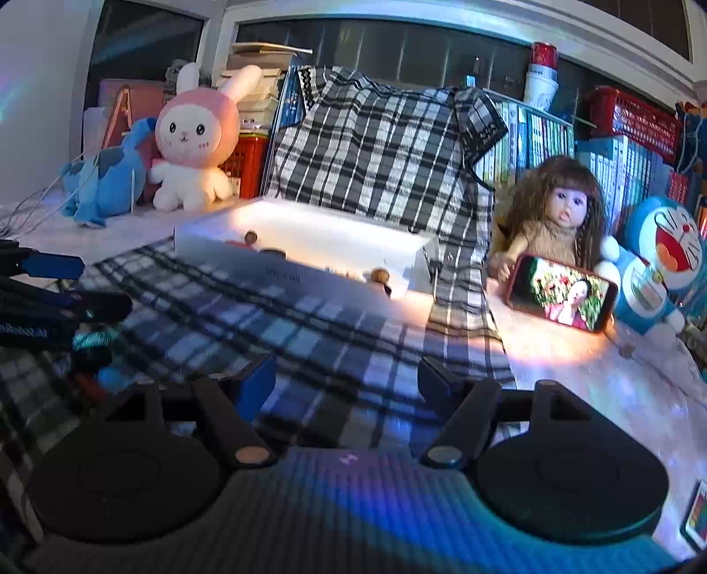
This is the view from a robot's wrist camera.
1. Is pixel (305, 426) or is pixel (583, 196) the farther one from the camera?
Of the two, pixel (305, 426) and pixel (583, 196), the farther is pixel (583, 196).
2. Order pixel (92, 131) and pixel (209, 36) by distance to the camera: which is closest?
Of pixel (92, 131) and pixel (209, 36), the shallower in depth is pixel (92, 131).
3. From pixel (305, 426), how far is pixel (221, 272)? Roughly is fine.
Between pixel (305, 426) and pixel (221, 272), the distance is 0.22 meters.
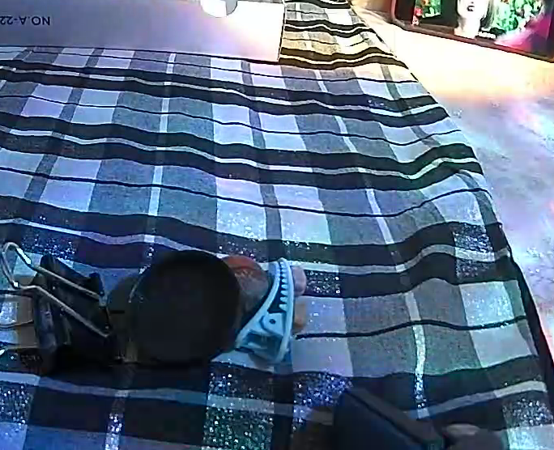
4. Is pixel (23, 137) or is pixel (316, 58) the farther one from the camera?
Of the two, pixel (23, 137) and pixel (316, 58), the farther is pixel (316, 58).
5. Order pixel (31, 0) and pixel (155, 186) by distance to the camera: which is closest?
Of pixel (31, 0) and pixel (155, 186), the shallower in depth is pixel (155, 186).
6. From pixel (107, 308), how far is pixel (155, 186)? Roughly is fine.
Between pixel (107, 308) and pixel (155, 186), the distance is 0.07 meters.
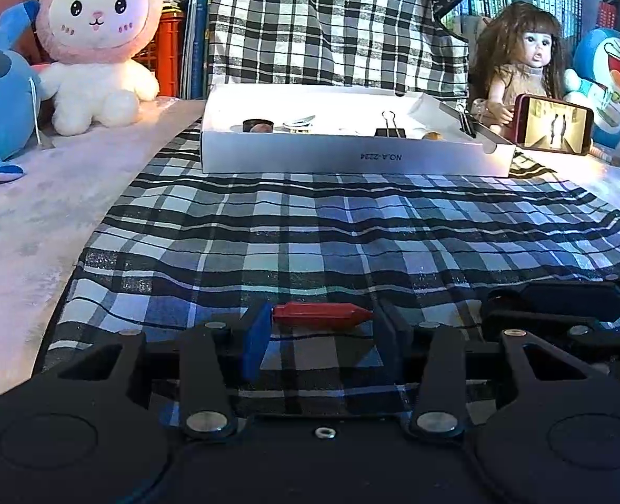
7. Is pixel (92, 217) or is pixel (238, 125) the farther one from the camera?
Of the two, pixel (92, 217) and pixel (238, 125), the farther is pixel (238, 125).
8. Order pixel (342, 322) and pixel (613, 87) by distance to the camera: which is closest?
Of pixel (342, 322) and pixel (613, 87), the shallower in depth is pixel (342, 322).
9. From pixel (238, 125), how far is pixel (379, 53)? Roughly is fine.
Between pixel (238, 125) and pixel (379, 53), the distance is 0.25 meters.
